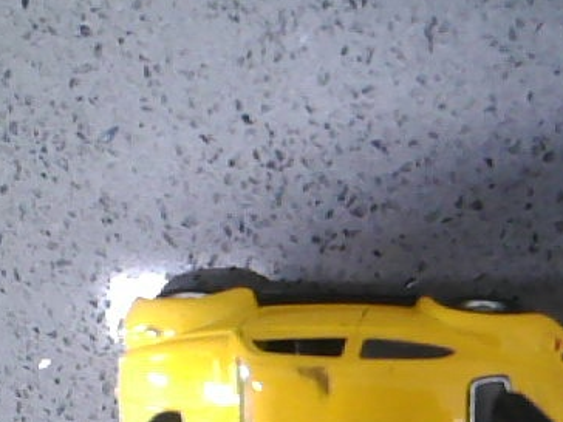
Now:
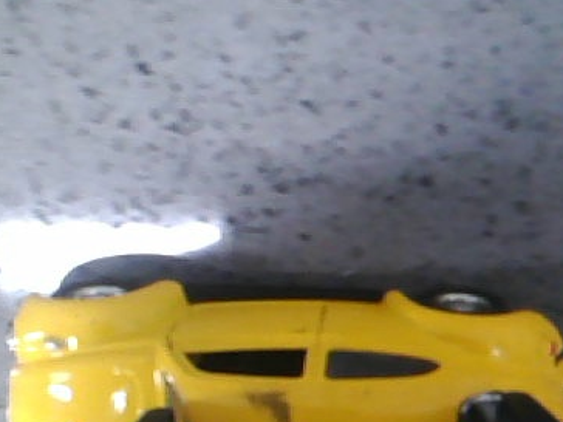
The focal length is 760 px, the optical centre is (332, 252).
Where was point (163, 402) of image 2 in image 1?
moved
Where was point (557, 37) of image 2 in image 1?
out of view
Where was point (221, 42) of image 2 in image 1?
[308, 97]
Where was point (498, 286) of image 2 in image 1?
[545, 295]
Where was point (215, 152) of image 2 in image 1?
[303, 184]
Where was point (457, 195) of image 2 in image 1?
[502, 217]
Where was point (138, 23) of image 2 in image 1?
[244, 85]
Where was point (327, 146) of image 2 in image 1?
[393, 178]
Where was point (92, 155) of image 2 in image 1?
[206, 189]
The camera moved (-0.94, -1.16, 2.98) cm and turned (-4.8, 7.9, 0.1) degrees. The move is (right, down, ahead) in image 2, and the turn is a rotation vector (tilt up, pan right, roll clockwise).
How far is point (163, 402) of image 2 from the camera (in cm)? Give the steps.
Same point in image 1: it moved, so can't triangulate
Estimated depth ≈ 11.8 cm
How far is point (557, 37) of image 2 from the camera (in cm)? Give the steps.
Same point in image 1: out of view, so can't triangulate
Estimated depth ≈ 14.0 cm
